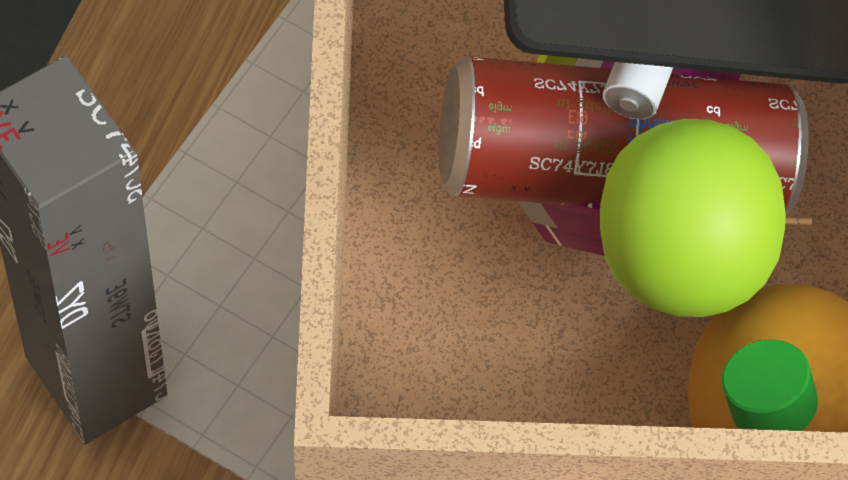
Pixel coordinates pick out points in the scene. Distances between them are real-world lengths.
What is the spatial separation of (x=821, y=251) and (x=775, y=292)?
0.299 ft

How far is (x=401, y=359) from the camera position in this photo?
1178mm

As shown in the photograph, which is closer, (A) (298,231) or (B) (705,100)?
(B) (705,100)

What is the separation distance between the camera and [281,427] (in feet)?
3.823

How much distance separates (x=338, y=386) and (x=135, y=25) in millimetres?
185

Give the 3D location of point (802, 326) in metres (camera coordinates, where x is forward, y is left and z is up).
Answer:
(1.100, -0.139, -0.032)

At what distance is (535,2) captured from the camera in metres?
1.090

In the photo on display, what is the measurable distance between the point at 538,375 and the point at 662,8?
0.160 metres

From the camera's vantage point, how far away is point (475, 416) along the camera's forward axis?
116.8cm

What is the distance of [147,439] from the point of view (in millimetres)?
1164

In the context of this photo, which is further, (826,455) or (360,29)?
(360,29)

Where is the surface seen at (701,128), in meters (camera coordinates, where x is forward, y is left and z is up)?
(1.078, -0.100, 0.040)

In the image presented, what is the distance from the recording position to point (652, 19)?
110.6cm

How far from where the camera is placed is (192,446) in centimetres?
116.1

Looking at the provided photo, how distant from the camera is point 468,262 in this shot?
3.929 feet

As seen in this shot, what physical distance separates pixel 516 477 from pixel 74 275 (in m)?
0.169
